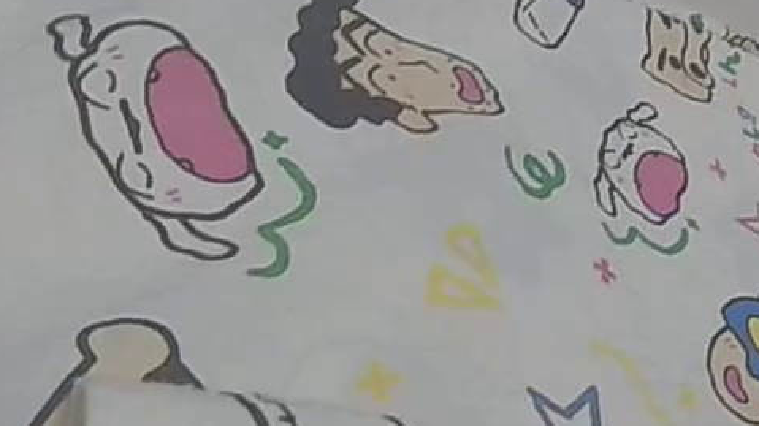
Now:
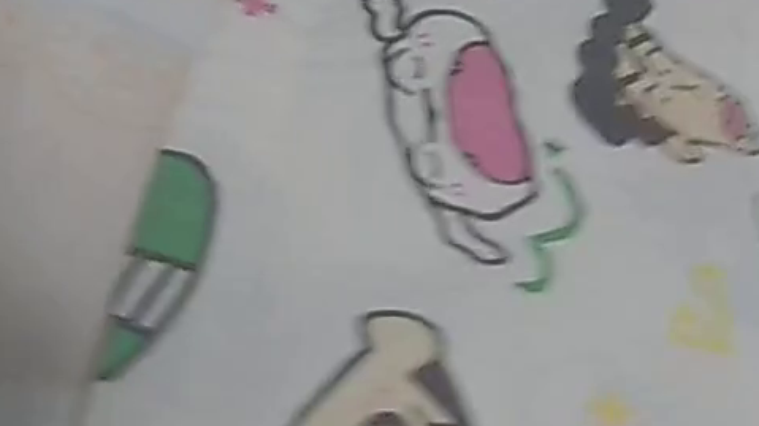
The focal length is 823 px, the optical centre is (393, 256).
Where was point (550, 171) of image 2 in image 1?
[273, 162]
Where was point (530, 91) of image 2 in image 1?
[239, 87]
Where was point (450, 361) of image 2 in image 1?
[185, 361]
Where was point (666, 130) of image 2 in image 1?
[396, 105]
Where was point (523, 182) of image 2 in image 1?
[245, 177]
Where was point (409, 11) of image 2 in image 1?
[96, 28]
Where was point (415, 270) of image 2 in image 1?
[135, 276]
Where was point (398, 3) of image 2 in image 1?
[85, 23]
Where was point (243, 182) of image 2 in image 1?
out of view
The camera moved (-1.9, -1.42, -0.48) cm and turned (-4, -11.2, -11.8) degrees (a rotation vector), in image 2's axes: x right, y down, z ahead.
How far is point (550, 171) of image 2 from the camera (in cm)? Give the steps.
Match in image 1: (273, 162)
Lens distortion: small
With the camera's turn undone = (273, 162) rotated by (4, 11.2, 11.8) degrees = (461, 98)
Shift in x = 461 − 550 = -89 px
Pixels from centre = 461 − 393 = 68 px
Depth = (focal length × move right − pixels from centre × move ahead) / shift = (823 × (-1.9) − 68 × (-0.48)) / (-89) = (-1563.7 − (-32.64)) / (-89) = -1531.06 / (-89) = 17.2 cm
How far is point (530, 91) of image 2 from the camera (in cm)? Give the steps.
Match in image 1: (239, 87)
Lens distortion: small
With the camera's turn undone = (239, 87) rotated by (4, 11.2, 11.8) degrees = (443, 17)
Shift in x = 443 − 530 = -87 px
Pixels from centre = 443 − 393 = 50 px
Depth = (focal length × move right − pixels from centre × move ahead) / shift = (823 × (-1.9) − 50 × (-0.48)) / (-87) = (-1563.7 − (-24)) / (-87) = -1539.7 / (-87) = 17.7 cm
